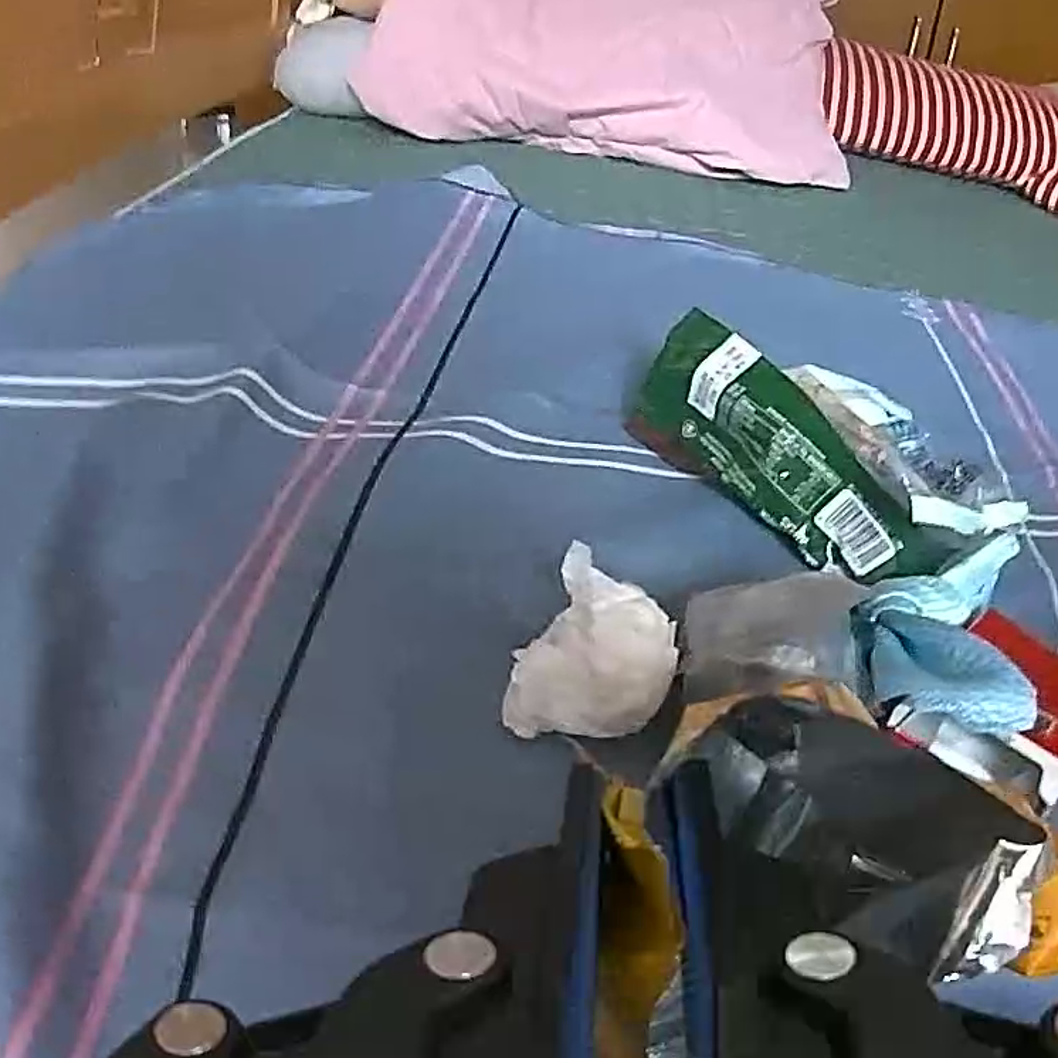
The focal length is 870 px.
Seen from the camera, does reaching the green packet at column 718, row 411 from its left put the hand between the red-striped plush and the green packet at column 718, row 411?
no
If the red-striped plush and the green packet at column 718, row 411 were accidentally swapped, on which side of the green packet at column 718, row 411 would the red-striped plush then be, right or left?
left
